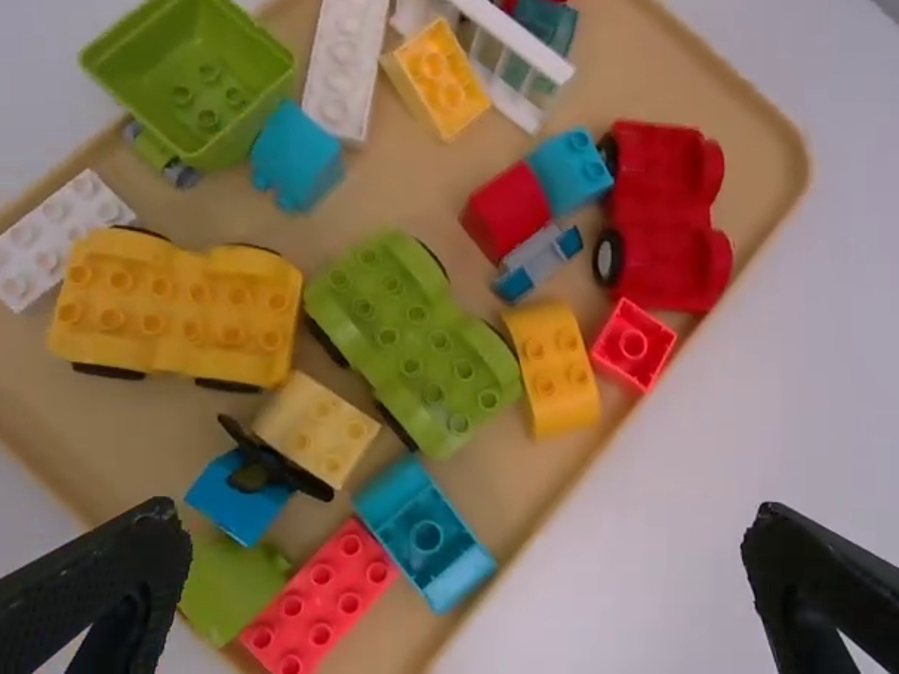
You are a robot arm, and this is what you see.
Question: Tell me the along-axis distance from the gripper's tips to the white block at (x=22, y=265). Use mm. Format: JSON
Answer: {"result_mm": 162}

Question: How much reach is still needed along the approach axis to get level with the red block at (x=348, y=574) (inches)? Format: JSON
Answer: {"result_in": 3.9}

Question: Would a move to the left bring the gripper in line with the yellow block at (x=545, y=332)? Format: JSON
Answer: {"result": false}

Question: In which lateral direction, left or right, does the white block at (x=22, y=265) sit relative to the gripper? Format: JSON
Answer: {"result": "left"}

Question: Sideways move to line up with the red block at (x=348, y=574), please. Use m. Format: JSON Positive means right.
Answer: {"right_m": -0.048}

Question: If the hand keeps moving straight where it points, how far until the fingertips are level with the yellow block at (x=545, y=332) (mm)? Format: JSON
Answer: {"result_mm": 165}

